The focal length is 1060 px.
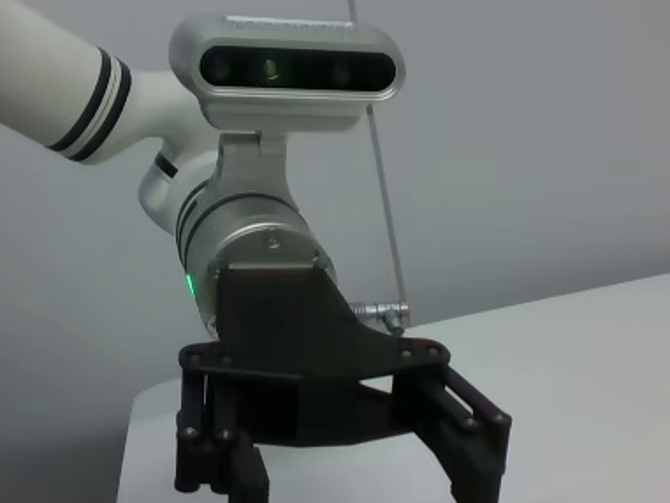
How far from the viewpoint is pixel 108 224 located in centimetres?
82.5

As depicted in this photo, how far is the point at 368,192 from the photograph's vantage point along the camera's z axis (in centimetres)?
88.6

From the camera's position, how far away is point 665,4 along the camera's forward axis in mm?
881

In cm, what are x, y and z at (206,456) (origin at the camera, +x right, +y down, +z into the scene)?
(-4.4, 7.0, 36.5)

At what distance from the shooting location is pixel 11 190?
0.81m

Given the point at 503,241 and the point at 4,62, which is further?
the point at 503,241

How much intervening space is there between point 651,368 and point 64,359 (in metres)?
0.44

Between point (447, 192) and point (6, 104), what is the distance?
457mm

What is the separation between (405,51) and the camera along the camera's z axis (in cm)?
86.4

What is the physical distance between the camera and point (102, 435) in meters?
0.86

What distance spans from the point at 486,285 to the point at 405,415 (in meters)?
0.52

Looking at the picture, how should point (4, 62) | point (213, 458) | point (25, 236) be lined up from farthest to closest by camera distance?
point (25, 236) → point (4, 62) → point (213, 458)

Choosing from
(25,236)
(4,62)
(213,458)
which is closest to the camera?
(213,458)

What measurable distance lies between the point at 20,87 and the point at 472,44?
455 millimetres

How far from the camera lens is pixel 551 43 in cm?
87.7

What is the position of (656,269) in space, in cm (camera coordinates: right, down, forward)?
(27.2, 1.5, 92.3)

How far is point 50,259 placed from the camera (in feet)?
2.70

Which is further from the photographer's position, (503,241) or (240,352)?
(503,241)

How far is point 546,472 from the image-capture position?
1.875ft

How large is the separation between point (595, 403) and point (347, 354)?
31.1 cm

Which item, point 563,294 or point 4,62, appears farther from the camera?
point 563,294

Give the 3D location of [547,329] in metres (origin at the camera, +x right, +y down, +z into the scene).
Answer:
(0.155, 0.057, 0.790)

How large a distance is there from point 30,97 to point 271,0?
363mm
